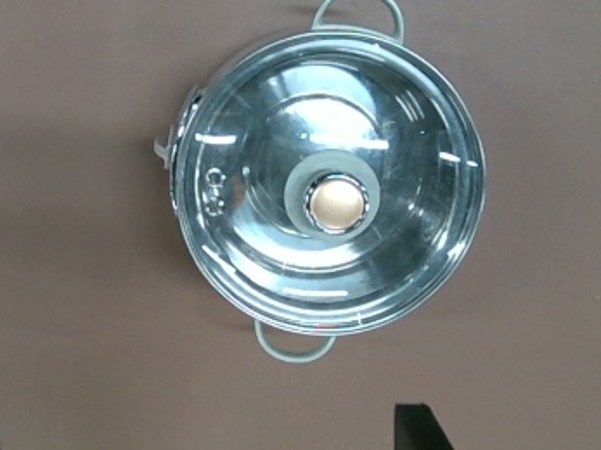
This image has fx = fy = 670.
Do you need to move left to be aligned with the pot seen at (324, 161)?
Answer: nope
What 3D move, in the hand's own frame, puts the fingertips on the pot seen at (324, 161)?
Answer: 7.4 cm right, then 3.1 cm up, then 32.5 cm forward
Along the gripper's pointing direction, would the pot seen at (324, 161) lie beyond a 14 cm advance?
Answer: yep
